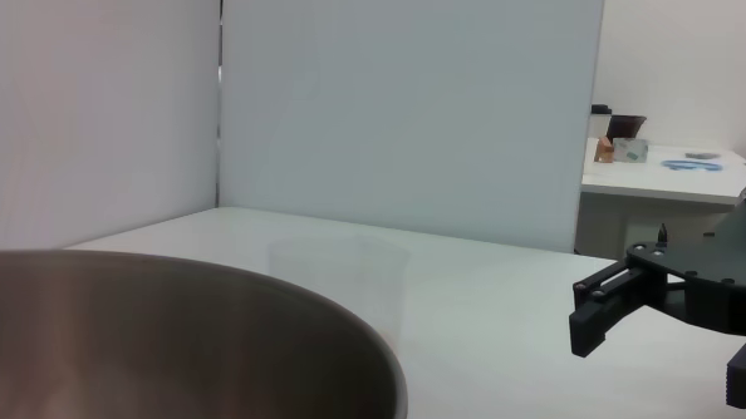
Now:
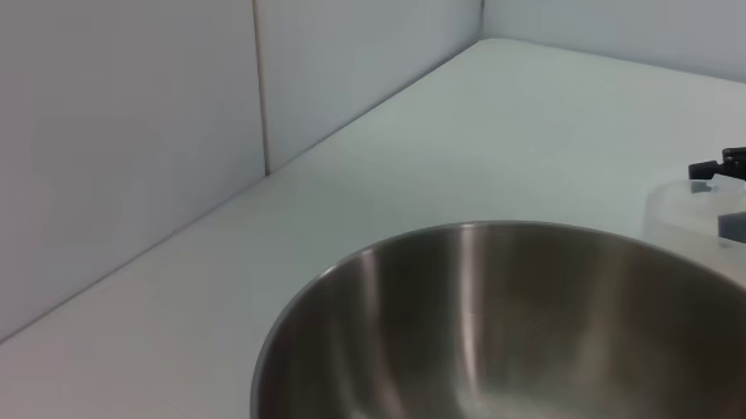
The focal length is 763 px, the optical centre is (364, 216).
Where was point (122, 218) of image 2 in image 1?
out of view
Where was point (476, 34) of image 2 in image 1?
[211, 204]
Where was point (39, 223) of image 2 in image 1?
out of view
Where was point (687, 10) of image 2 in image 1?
[399, 174]
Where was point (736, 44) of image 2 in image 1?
[444, 203]
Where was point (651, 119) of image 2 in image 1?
[359, 258]
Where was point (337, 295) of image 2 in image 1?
out of view
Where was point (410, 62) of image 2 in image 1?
[120, 209]
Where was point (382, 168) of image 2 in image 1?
hidden
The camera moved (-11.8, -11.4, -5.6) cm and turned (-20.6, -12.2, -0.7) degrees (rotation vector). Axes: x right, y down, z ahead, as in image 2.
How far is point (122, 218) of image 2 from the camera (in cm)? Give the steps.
Same point in image 1: out of view, so can't triangulate
Depth by eye ≈ 48.9 cm
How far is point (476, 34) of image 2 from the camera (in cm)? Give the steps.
Same point in image 1: (211, 204)
Lens distortion: small
With the camera's turn undone = (211, 204) rotated by (20.6, 12.2, 0.7) degrees = (374, -83)
Disparity in y = -83 − 34 = -117 px
Pixels from centre = -83 − 216 = -299 px
Depth = (focal length × move down − pixels from centre × move ahead) ÷ disparity = (763 × (-11.4) − (-299) × (-5.6)) ÷ (-117) = (-8698.2 − 1674.4) ÷ (-117) = -10372.6 ÷ (-117) = 88.7 cm
